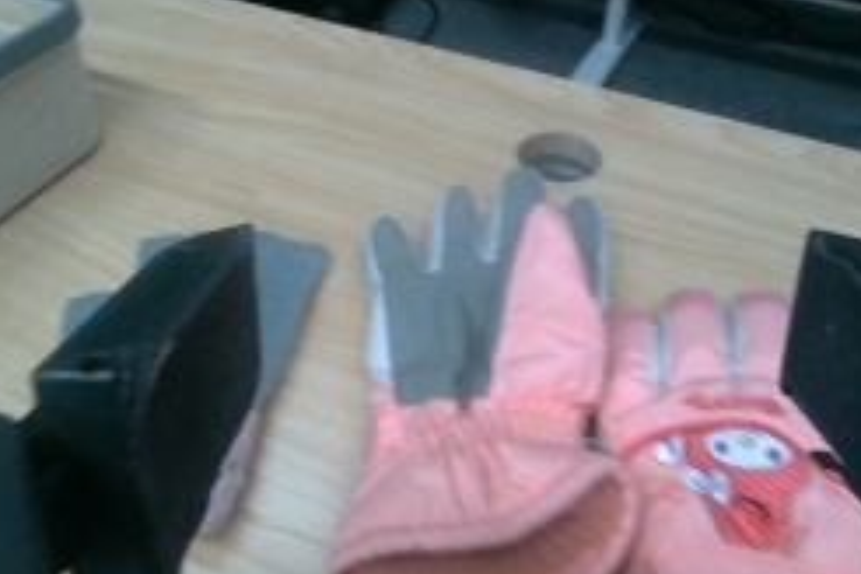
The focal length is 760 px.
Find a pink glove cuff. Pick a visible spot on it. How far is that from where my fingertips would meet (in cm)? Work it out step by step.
Where the fingertips would meet: at (507, 285), depth: about 11.2 cm
Pink glove cuff: at (491, 516), depth: about 22.8 cm
Forward = object depth - fingertip depth = 22.8 - 11.2 = 11.6 cm
Right of the fingertips: about 0.5 cm
Down from the fingertips: about 7.6 cm
Straight-line distance = sqrt(forward^2 + right^2 + down^2) = sqrt(11.6^2 + 0.5^2 + 7.6^2) = 13.9 cm
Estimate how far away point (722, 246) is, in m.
0.39
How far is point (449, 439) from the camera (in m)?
0.26
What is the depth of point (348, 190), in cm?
42.0
